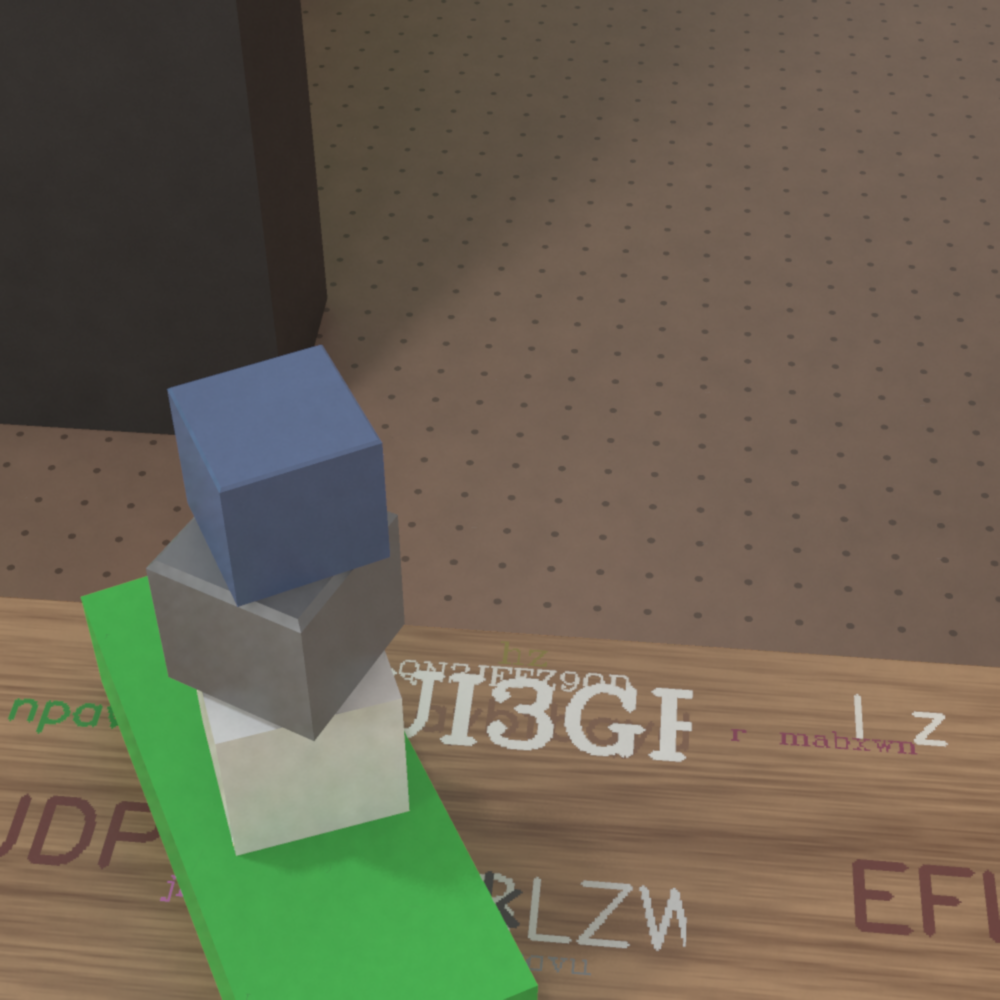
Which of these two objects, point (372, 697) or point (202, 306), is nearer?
point (372, 697)

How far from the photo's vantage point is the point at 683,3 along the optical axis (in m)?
2.516

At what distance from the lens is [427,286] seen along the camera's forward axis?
204.7 centimetres

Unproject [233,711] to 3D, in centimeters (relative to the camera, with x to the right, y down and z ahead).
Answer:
(-4.7, 3.7, 31.3)

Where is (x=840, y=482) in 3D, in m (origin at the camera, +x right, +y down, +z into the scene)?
(0.347, -0.018, 1.809)

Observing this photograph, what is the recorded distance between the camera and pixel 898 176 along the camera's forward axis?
2.203m

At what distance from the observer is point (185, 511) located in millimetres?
1783

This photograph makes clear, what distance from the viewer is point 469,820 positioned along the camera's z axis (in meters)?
0.371

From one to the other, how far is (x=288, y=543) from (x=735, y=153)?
203.5 cm

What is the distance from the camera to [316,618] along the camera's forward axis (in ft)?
0.953

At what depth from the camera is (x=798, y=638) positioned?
165.8 cm

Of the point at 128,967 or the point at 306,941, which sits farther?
the point at 128,967

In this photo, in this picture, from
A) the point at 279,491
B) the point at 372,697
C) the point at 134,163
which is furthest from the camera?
the point at 134,163

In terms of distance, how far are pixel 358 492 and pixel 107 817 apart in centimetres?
12.7

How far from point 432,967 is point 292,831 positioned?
38mm

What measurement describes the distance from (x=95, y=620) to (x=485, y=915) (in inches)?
4.32

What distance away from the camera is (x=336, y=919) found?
12.66 inches
